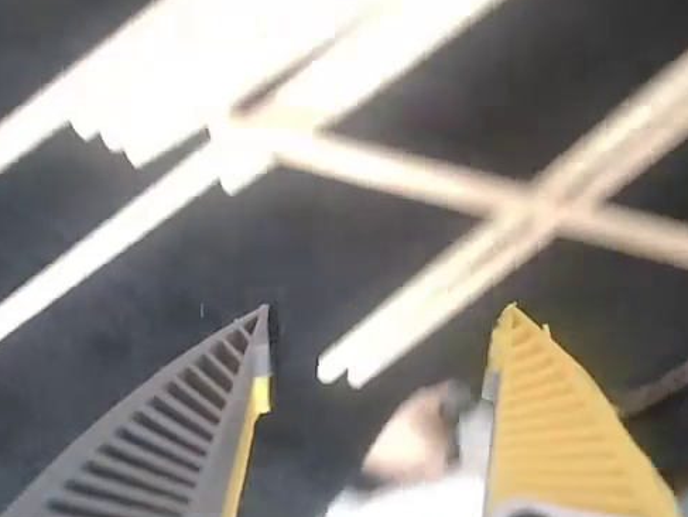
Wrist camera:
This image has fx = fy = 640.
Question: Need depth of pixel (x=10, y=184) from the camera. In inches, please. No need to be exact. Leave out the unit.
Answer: 6

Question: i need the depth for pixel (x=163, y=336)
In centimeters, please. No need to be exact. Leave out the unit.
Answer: 18

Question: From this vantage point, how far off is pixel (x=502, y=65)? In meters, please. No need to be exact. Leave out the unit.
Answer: 0.14

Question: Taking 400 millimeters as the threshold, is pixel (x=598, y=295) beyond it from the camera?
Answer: No.

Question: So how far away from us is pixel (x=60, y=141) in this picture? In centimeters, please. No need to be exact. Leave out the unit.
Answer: 14

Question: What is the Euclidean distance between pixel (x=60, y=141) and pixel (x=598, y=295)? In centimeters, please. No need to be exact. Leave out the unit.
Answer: 14

